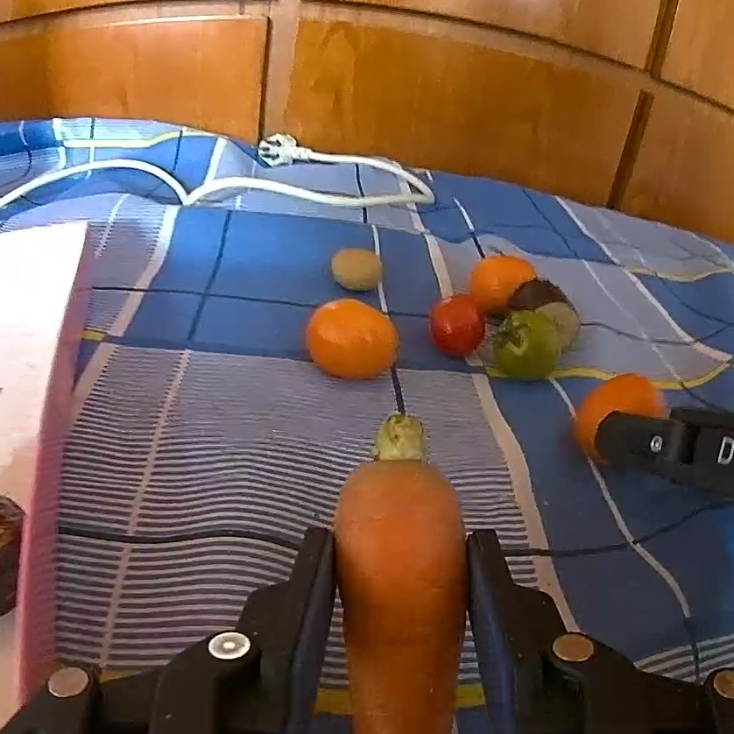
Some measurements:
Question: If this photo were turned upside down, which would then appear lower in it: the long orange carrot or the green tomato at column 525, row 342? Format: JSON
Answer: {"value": "the green tomato"}

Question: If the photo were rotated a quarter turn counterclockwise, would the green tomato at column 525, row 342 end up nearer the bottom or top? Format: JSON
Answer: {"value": "top"}

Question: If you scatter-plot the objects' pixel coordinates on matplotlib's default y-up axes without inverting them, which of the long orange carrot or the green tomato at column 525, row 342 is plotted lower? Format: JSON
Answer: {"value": "the green tomato"}

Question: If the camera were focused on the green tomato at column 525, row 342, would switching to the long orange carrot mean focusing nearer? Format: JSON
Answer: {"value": "yes"}

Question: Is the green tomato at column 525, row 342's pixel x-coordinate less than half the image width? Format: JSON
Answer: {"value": "no"}

